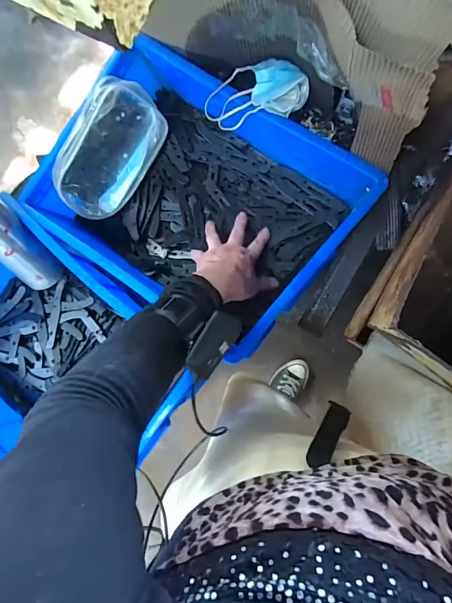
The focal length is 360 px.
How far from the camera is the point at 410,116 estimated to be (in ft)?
1.148

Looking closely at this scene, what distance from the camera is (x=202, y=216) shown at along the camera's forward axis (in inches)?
22.59

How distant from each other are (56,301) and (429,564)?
1.955ft

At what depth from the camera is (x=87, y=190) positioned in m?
0.553

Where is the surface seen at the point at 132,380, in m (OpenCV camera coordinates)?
(-0.081, 0.068, 0.308)

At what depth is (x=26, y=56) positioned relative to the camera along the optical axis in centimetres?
130.3

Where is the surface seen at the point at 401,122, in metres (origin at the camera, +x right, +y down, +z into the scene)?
(0.179, -0.183, 0.364)

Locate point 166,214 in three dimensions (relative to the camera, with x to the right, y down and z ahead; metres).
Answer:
(-0.098, -0.144, 0.589)

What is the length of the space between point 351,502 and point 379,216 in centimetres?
39.4

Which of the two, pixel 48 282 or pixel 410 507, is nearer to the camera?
pixel 410 507

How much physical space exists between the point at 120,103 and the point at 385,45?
0.349 meters

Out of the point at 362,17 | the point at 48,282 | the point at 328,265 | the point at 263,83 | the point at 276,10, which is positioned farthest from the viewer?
the point at 48,282

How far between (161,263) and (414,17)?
0.415 m

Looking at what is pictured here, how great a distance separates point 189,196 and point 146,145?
10.2 centimetres

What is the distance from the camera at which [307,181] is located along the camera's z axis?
1.768 ft

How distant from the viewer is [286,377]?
1.147 meters

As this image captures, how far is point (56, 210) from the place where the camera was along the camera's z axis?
0.591 metres

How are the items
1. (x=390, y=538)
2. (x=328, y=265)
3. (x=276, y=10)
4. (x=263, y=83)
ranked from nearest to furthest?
(x=390, y=538) → (x=276, y=10) → (x=263, y=83) → (x=328, y=265)

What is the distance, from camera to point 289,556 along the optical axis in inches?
6.59

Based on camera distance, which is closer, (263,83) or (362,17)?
(362,17)

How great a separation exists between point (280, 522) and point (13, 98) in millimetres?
1709

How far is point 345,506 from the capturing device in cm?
18.5

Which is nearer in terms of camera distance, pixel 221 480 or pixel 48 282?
pixel 221 480
